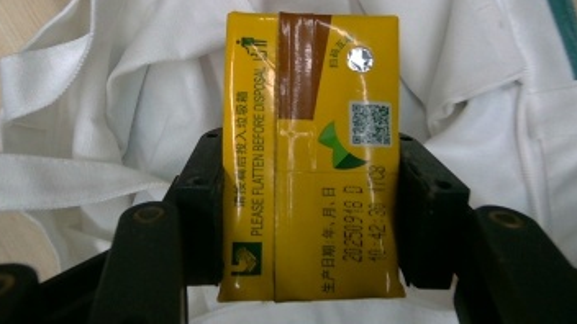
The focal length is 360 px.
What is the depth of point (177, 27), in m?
0.172
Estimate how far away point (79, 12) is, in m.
0.152
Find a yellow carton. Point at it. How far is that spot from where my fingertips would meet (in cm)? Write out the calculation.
Where the fingertips would meet: at (298, 148), depth ≈ 11.2 cm
Yellow carton: at (310, 135), depth ≈ 8.1 cm
Forward = object depth − fingertip depth = 8.1 − 11.2 = -3.1 cm
Right of the fingertips ≈ 0.0 cm
Down from the fingertips ≈ -0.5 cm
Straight-line distance = √(forward² + right² + down²) = √((-3.1)² + 0.0² + (-0.5)²) = 3.1 cm
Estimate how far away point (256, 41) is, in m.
0.083
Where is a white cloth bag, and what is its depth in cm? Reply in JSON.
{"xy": [112, 81], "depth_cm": 16.5}
